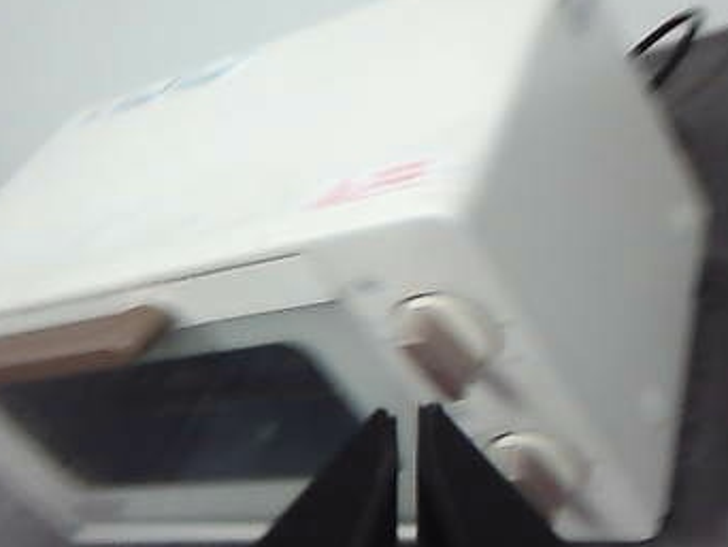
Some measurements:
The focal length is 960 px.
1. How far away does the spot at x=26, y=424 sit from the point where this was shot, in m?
0.508 meters
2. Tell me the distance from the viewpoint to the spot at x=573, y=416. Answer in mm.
348 millimeters
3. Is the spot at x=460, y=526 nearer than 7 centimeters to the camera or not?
nope
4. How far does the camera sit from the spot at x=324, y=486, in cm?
10.0 centimeters
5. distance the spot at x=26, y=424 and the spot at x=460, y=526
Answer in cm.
45.9 centimeters
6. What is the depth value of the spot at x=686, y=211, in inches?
18.7 inches
